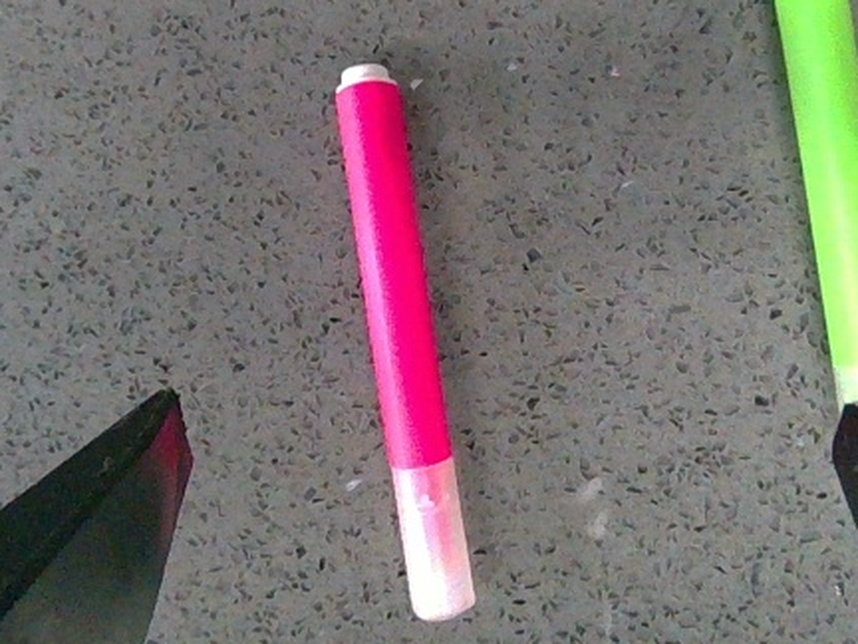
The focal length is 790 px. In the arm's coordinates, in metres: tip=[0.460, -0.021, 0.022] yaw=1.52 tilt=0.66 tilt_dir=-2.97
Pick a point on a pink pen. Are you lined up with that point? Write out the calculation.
Pink pen: pixel (372, 110)
Spot straight below the gripper: (523, 378)
Error right in the image ~ -0.035 m
Error up in the image ~ 0.062 m
Image right, in the arm's axes = (cos(yaw), sin(yaw)) = (cos(1.52), sin(1.52)) = (0.051, 0.999)
Image up, in the arm's axes = (-sin(yaw), cos(yaw)) = (-0.999, 0.051)
Move = error right * image right + error up * image up = -0.035 * (0.051, 0.999) + 0.062 * (-0.999, 0.051) = (-0.064, -0.032) m
Goal = tip + move = (0.460, -0.021) + (-0.064, -0.032) = (0.396, -0.053) m
Distance to move = sqrt((-0.064)**2 + (-0.032)**2) = 0.072 m
Lined up (within 0.02 m)? 0.072 >= 0.02, so no
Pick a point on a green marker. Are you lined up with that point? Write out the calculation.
Green marker: pixel (813, 2)
Spot straight below the gripper: (523, 378)
Error right in the image ~ 0.065 m
Error up in the image ~ 0.084 m
Image right, in the arm's axes = (cos(yaw), sin(yaw)) = (cos(1.52), sin(1.52)) = (0.051, 0.999)
Image up, in the arm's axes = (-sin(yaw), cos(yaw)) = (-0.999, 0.051)
Move = error right * image right + error up * image up = 0.065 * (0.051, 0.999) + 0.084 * (-0.999, 0.051) = (-0.081, 0.069) m
Goal = tip + move = (0.460, -0.021) + (-0.081, 0.069) = (0.379, 0.048) m
Distance to move = sqrt((-0.081)**2 + 0.069**2) = 0.106 m
Lined up (within 0.02 m)? 0.106 >= 0.02, so no
